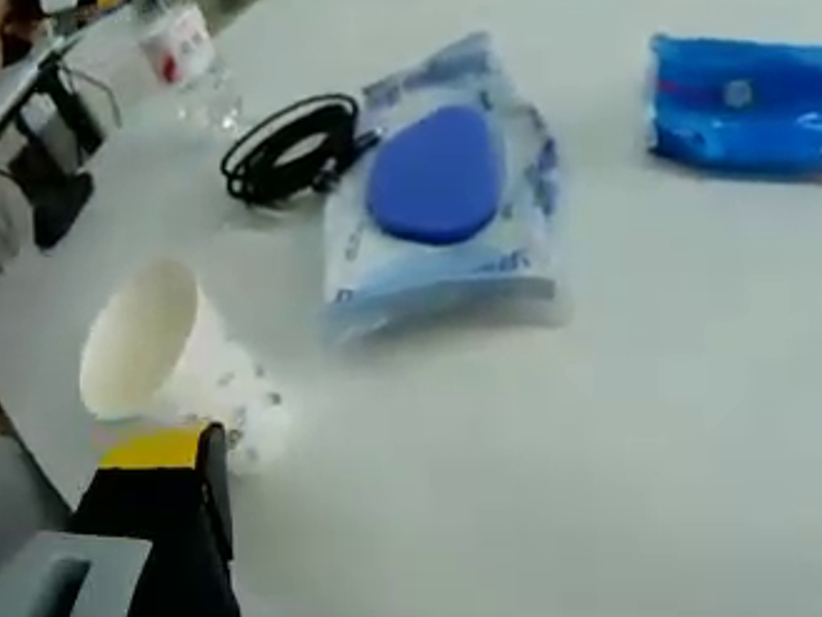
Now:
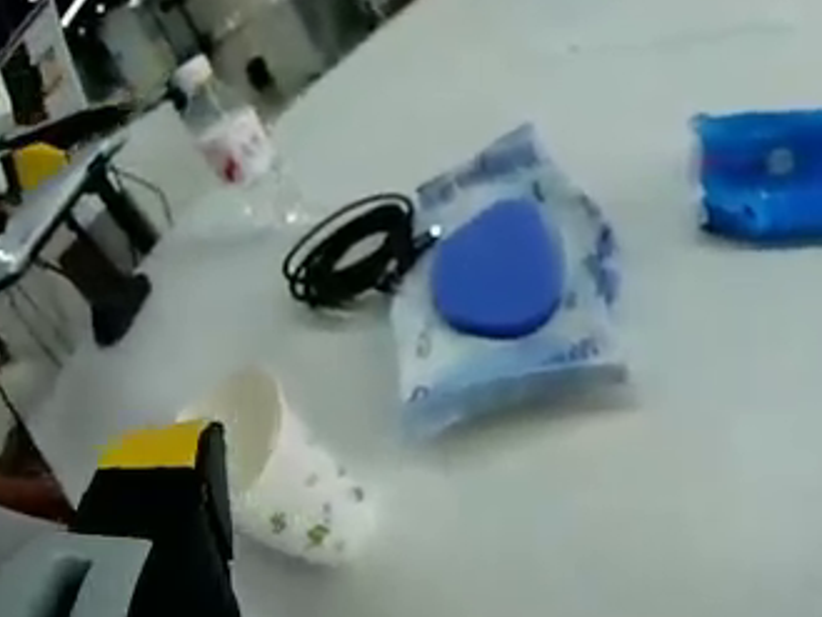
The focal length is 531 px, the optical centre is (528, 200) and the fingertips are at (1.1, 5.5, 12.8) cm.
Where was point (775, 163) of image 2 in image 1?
[732, 94]
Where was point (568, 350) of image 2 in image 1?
[499, 261]
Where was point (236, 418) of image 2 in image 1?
[151, 311]
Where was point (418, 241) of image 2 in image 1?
[360, 140]
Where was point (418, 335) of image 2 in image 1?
[348, 237]
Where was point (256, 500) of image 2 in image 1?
[168, 394]
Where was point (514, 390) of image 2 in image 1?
[442, 298]
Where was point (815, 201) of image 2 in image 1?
[770, 136]
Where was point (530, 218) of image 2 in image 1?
[475, 125]
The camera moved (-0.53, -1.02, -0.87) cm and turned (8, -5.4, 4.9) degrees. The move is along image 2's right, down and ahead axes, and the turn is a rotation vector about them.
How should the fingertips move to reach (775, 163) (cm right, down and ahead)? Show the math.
Match in image 1: (732, 94)
Lens distortion: too large to triangulate
Depth ~ 26.5 cm
Right of the camera ~ 13.4 cm
Down from the camera ~ -2.0 cm
From the fingertips = (right, down, depth) - fingertips = (13.4, -2.0, 26.5) - (1.1, 5.5, 12.8) = (12.3, -7.5, 13.7) cm
Would the fingertips close on that exact spot? no
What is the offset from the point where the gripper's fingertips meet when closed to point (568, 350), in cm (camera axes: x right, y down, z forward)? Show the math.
Match in image 1: (499, 261)
Lens distortion: too large to triangulate
Depth ~ 23.0 cm
Right of the camera ~ 1.8 cm
Down from the camera ~ 6.7 cm
From the fingertips = (right, down, depth) - fingertips = (1.8, 6.7, 23.0) - (1.1, 5.5, 12.8) = (0.7, 1.2, 10.2) cm
Would the fingertips close on that exact spot? no
